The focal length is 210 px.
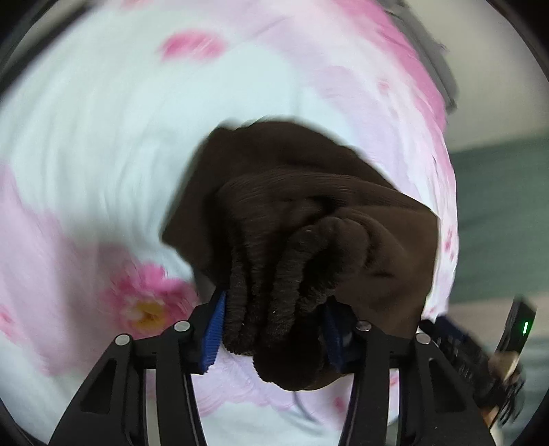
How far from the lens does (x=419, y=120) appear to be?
51.5 cm

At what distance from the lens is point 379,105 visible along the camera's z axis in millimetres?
309

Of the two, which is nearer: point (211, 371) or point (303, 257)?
point (303, 257)

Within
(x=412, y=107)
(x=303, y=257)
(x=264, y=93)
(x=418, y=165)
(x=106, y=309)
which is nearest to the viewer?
(x=303, y=257)

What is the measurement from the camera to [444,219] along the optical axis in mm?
553

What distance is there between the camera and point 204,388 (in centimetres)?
14.9

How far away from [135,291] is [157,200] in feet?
0.233

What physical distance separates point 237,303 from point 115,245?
0.330 feet

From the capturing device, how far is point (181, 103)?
135 millimetres

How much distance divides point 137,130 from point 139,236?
80 millimetres

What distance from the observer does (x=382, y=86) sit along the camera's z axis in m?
0.343

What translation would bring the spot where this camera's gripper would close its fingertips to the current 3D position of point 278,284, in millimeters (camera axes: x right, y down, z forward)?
(3, -11, -34)

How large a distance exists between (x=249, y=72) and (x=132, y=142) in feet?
0.451

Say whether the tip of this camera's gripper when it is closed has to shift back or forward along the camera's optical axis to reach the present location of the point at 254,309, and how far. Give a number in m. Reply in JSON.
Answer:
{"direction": "back", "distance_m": 0.026}

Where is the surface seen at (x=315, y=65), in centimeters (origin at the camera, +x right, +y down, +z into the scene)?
(6.4, -24.9, 23.4)

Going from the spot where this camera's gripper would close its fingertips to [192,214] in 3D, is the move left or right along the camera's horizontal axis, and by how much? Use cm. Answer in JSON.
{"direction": "left", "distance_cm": 5.3}

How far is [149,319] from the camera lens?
0.138m

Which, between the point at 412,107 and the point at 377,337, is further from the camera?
the point at 412,107

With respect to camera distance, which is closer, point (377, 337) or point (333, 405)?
point (377, 337)

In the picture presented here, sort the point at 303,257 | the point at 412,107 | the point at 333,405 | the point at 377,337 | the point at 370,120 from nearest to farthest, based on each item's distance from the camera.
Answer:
the point at 377,337, the point at 303,257, the point at 333,405, the point at 370,120, the point at 412,107

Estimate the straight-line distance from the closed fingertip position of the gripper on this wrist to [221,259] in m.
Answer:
0.037

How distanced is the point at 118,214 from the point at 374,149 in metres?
0.338

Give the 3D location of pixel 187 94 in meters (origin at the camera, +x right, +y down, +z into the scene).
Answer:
(-0.070, -0.115, 0.137)

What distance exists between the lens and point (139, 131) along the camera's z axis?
121 mm

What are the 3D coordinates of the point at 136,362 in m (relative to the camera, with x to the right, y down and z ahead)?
(-0.053, 0.050, 0.058)

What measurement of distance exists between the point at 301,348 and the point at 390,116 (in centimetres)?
44.2

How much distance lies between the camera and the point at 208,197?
13.6 cm
